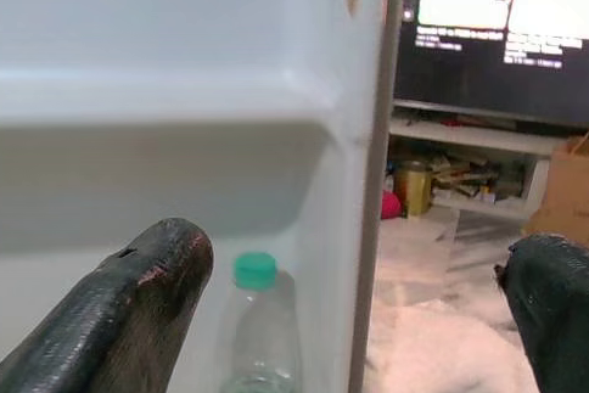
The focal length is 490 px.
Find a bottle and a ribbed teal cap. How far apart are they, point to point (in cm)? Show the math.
Bottle: pixel (258, 391), depth ≈ 38.4 cm
Ribbed teal cap: pixel (253, 269), depth ≈ 34.8 cm
Difference across the image ≈ 9.9 cm
Depth difference = 38.4 − 34.8 = 3.6 cm
Distance = √(difference across the image² + depth difference²) = √(9.9² + 3.6²) = 10.5 cm
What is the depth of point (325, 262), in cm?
33.4
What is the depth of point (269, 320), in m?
0.371
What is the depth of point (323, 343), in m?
0.356
